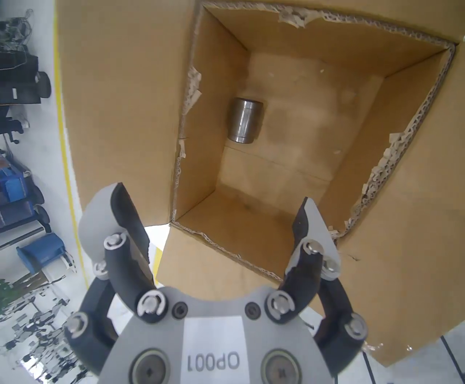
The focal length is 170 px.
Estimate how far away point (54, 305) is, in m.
2.908
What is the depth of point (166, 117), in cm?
21.1
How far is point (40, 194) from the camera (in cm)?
261.4
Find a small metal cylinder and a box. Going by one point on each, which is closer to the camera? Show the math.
Small metal cylinder: pixel (245, 120), depth ≈ 29.2 cm
Box: pixel (120, 91), depth ≈ 16.7 cm
Comparison: 16.7 < 29.2
Answer: box
